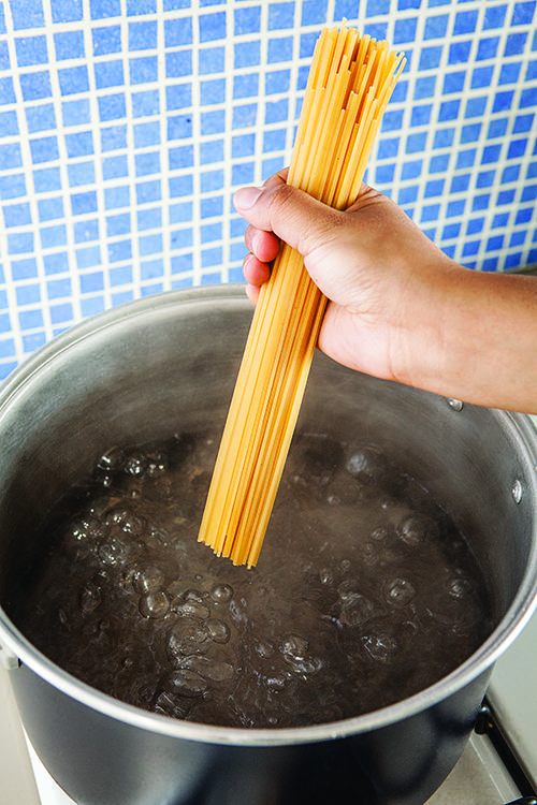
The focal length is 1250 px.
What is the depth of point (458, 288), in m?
0.54
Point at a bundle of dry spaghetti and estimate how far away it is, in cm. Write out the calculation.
Pixel: (293, 293)
Edge pixels: (225, 555), (366, 35)
Span in pixels = √((366 − 225)² + (555 − 35)²) = 539 px
Real span ≈ 24.5 cm
Distance = focal length × real span / span in pixels = 1250 × 24.5 / 539 = 56.8 cm
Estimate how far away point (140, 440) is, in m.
0.71
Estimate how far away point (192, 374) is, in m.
0.70
